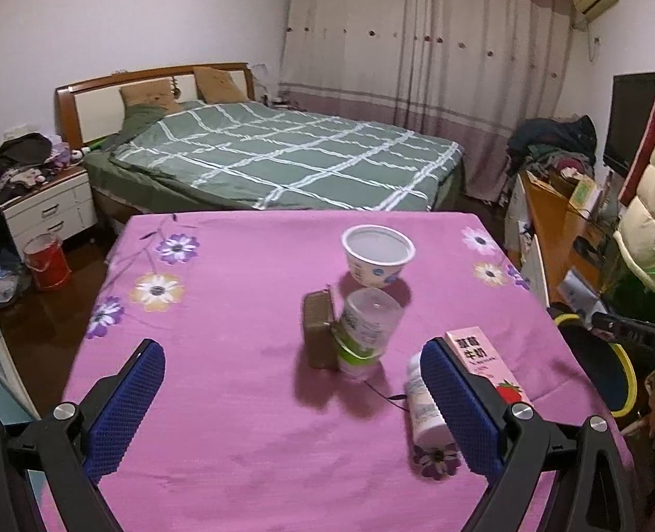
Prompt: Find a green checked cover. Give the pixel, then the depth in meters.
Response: (281,157), 1.43 meters

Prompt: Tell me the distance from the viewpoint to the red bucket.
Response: approximately 1.18 meters

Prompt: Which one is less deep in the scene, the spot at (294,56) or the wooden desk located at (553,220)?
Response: the wooden desk located at (553,220)

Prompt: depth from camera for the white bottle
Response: approximately 0.25 meters

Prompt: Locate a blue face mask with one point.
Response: no blue face mask in this image

